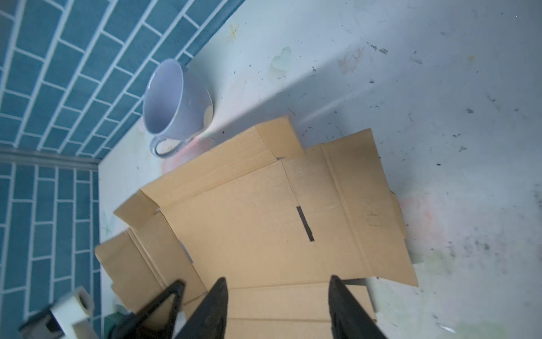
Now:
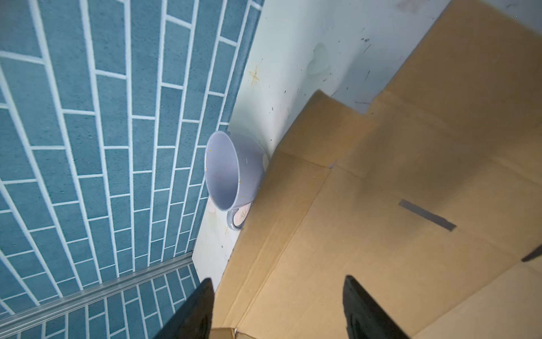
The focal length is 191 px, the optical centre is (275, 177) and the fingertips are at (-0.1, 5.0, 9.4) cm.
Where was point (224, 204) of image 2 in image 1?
[153, 128]
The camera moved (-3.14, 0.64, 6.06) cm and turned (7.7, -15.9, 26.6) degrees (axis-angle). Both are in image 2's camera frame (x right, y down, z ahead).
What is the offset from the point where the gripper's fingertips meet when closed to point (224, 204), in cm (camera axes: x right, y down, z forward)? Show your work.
Match in image 1: (153, 128)
Lens distortion: small
Corrected for the turn = (153, 128) rotated by (-7.7, 15.9, -26.6) degrees = (215, 199)
Shift in x = 215 - 224 = -9 px, too small to triangulate
Depth ≈ 31.6 cm
Right of the camera ≈ -8.5 cm
Down from the camera ≈ 4.2 cm
From the fingertips = (right, down, depth) - fingertips = (-8.5, 4.2, 31.6) - (-0.1, 5.0, 9.4) = (-8.4, -0.8, 22.2) cm
Between the fingers? no
